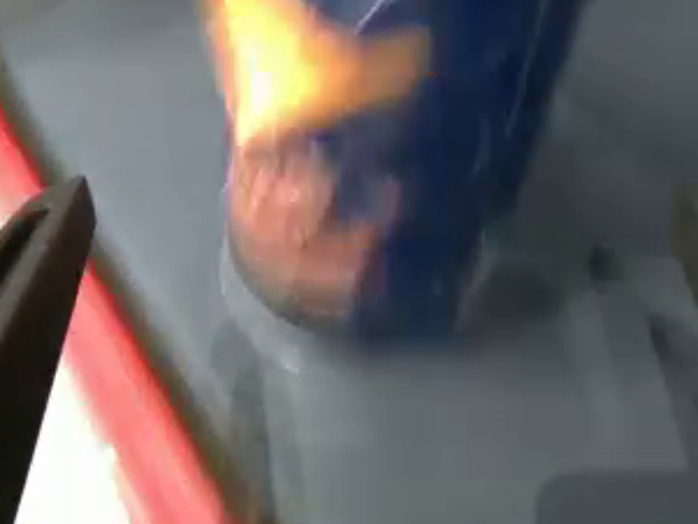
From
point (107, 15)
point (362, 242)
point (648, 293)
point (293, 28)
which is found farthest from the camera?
point (107, 15)

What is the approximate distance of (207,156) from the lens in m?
0.220

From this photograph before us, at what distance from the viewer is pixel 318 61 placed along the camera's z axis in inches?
4.25

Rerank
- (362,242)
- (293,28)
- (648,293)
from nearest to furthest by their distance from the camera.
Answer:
(293,28) < (362,242) < (648,293)

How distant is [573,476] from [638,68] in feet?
0.444

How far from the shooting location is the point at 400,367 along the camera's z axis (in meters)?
0.185

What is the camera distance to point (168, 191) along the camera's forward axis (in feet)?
0.699

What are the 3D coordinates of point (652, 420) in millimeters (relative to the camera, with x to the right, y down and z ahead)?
(70, 37, 179)

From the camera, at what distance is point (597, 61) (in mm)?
243

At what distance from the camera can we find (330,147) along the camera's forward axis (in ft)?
0.400

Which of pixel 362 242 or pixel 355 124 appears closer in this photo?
pixel 355 124

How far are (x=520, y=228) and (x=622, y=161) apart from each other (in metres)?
0.040

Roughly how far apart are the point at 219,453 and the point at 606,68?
16.6 centimetres

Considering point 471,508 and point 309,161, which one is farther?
point 471,508

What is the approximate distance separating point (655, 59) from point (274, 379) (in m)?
0.160

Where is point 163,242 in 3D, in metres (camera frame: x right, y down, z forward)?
(-0.050, -0.005, 0.204)

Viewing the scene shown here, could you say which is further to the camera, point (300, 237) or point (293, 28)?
point (300, 237)

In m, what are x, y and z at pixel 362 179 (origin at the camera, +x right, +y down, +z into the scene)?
(0.002, -0.014, 0.128)

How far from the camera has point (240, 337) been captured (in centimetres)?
18.9

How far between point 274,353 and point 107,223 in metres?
0.062

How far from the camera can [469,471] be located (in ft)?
0.564

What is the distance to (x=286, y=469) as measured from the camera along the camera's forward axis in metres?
0.171

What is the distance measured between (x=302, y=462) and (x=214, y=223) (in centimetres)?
7.0
